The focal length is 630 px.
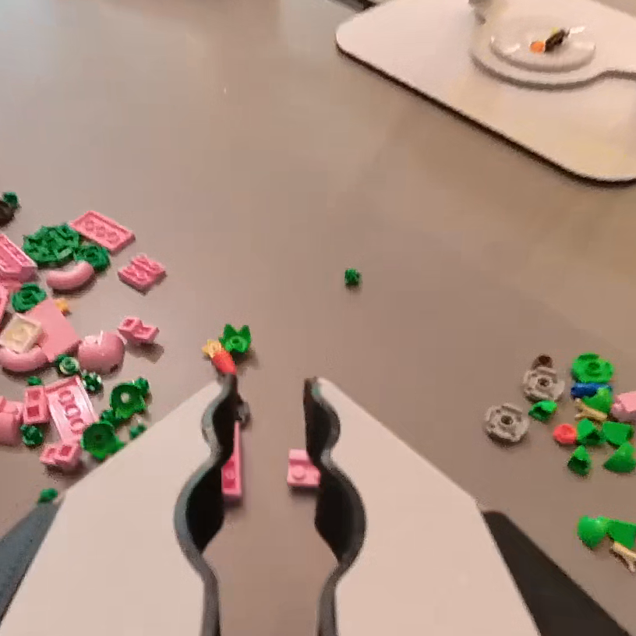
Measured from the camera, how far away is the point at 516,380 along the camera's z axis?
0.265 meters

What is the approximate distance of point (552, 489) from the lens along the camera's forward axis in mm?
229

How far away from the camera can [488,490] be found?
227mm

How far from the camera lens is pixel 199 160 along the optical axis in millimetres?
368

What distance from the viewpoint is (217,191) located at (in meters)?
0.349

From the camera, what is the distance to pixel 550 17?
1.518ft

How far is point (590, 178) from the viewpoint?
362mm

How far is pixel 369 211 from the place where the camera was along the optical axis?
0.340m
